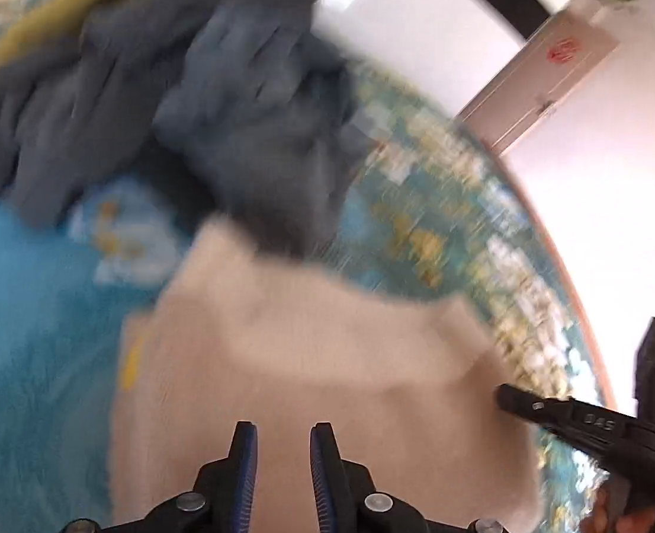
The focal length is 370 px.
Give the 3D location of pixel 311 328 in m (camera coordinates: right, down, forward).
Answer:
(-0.010, 0.039, 0.228)

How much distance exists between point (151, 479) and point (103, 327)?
4.13 inches

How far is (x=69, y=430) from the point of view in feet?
0.466

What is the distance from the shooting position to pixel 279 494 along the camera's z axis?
16.2 cm

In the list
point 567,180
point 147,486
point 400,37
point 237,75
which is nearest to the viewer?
point 147,486

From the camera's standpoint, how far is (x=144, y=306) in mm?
213

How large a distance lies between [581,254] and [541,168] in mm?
754

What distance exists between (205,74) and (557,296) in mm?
854

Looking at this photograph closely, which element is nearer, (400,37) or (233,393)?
(233,393)

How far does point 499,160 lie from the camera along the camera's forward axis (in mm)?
1268

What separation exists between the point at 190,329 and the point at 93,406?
0.073m

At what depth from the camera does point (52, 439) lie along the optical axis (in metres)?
0.133

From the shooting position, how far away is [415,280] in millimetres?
403

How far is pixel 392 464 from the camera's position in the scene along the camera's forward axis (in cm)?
20.2

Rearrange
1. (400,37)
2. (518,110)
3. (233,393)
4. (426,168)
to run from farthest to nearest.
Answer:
(518,110) → (400,37) → (426,168) → (233,393)

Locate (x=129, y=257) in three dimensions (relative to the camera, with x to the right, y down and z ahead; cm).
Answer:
(-13.7, -1.1, 22.9)

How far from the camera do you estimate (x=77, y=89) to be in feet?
0.583

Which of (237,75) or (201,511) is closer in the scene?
(201,511)

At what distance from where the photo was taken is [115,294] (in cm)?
20.6

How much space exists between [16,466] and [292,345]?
176mm

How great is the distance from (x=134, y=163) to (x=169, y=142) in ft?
0.109

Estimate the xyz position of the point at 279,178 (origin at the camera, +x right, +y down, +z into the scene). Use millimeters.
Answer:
(-29, -56, 223)

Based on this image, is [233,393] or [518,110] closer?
[233,393]
